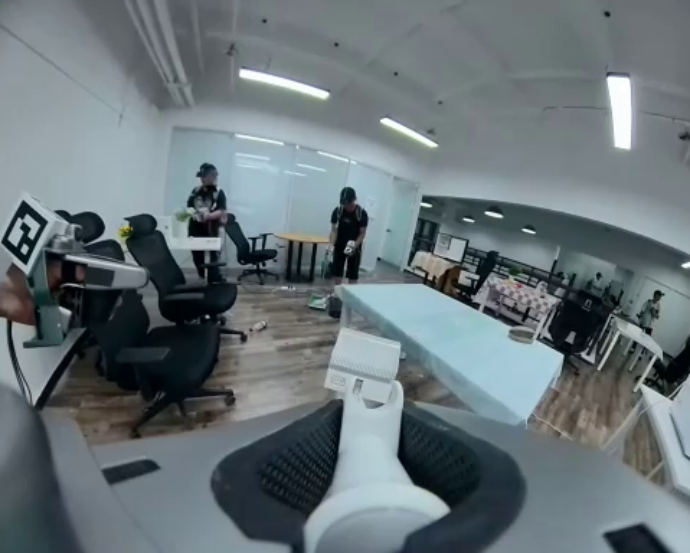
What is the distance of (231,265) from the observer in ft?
12.359

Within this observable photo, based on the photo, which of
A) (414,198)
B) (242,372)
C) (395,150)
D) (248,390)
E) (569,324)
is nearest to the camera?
(248,390)

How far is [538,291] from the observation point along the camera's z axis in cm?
225.8

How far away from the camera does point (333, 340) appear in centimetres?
209.1

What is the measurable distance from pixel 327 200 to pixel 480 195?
3.069 meters

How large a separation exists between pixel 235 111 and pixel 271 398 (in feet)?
13.555

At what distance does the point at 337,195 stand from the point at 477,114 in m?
3.131

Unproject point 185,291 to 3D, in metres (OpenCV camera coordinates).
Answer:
(-1.051, 0.080, 1.285)

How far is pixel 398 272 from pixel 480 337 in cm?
447.0

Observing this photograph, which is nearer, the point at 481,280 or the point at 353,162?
the point at 481,280

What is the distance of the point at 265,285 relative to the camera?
325.4cm

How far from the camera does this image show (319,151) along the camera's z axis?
3.876 metres

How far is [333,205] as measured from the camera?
4.337 m

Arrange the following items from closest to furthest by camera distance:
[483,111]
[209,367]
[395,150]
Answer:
1. [209,367]
2. [483,111]
3. [395,150]

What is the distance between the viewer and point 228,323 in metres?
2.084

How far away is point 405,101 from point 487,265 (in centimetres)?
335.4

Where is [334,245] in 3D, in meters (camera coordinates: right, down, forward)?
(-0.137, -0.411, 2.894)

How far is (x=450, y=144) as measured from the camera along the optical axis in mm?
4241

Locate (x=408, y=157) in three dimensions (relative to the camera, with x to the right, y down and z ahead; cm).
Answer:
(141.7, -281.6, 466.6)

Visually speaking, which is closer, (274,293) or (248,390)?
(248,390)

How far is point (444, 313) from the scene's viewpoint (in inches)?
47.70

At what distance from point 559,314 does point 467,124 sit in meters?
3.929

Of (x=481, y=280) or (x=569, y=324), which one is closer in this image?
(x=569, y=324)
